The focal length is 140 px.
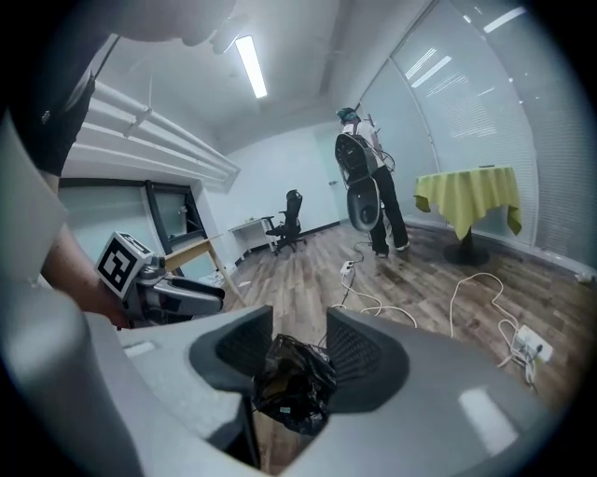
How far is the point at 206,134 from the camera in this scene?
8.043ft

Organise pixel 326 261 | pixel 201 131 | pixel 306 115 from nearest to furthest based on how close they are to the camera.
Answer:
1. pixel 326 261
2. pixel 201 131
3. pixel 306 115

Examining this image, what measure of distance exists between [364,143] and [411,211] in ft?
5.212

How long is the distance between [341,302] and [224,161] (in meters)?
3.105

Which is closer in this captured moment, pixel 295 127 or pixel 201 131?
pixel 201 131

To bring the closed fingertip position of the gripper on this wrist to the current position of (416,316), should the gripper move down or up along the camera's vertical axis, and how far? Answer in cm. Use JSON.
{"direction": "down", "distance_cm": 40.8}

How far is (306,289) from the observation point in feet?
4.351

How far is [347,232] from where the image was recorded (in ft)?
8.656

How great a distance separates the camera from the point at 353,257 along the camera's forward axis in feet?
5.335

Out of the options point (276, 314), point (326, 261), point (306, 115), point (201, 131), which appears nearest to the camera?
point (276, 314)

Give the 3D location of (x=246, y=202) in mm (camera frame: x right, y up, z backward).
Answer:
(-1268, 869, -3248)

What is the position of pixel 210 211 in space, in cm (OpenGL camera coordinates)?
(-165.2, 51.1, -235.3)

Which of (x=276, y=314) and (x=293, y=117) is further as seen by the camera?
(x=293, y=117)

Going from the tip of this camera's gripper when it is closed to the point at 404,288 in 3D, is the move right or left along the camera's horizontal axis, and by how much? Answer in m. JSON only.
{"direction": "right", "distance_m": 0.788}

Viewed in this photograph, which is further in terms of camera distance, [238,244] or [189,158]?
[238,244]

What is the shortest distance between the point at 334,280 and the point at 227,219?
8.608 ft

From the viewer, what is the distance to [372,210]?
3.584 ft

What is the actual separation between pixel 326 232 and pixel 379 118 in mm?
2454

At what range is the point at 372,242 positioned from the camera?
56.58 inches

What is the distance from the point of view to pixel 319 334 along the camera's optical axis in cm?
78.4

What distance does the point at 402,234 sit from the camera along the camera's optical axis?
4.223 ft

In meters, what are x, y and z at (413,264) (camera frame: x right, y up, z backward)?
(1.050, -0.236, -1.074)

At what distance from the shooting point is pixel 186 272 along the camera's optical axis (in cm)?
181.7

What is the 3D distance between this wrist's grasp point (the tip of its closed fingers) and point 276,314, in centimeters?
117.0

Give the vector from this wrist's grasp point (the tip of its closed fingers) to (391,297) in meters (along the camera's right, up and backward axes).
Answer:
(0.660, -0.368, -0.746)

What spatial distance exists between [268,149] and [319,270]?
9.861 feet

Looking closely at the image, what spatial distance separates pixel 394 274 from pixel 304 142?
10.742ft
